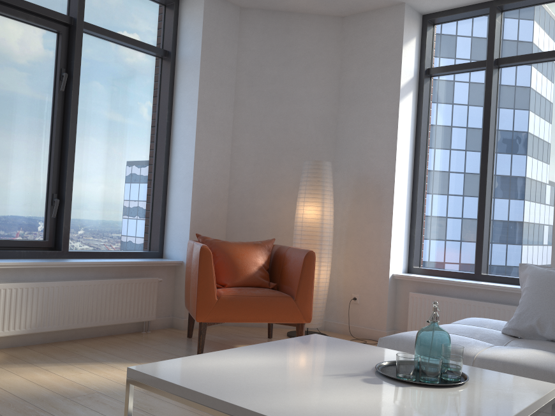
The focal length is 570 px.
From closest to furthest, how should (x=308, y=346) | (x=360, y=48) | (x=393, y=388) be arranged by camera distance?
(x=393, y=388) → (x=308, y=346) → (x=360, y=48)

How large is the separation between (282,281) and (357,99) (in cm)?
195

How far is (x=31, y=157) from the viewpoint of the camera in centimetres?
432

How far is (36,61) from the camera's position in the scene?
4.34 m

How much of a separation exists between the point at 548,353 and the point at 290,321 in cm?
188

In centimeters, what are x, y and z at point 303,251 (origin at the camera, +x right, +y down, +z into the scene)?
(20, 32, 424)

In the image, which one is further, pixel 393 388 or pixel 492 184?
pixel 492 184

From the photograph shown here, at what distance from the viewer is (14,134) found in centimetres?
422

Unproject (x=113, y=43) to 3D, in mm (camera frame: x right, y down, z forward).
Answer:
(-1403, -1413, 4862)

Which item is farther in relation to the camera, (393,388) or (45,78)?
(45,78)

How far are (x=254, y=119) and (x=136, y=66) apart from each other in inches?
45.8

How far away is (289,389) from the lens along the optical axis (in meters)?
1.76

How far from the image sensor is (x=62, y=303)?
161 inches

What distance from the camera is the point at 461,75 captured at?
5155mm

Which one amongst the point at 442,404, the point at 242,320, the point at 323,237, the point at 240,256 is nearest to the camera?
the point at 442,404

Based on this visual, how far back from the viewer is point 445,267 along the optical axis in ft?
16.8

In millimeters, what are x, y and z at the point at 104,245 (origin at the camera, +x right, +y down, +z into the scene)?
(-1485, 326, 4828)

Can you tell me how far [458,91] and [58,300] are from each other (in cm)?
382

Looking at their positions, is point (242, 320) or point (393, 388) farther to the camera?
point (242, 320)

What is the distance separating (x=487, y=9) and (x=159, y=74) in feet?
9.72

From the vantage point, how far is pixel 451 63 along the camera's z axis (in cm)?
523

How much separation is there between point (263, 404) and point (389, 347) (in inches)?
57.3

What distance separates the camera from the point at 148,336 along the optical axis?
4560mm
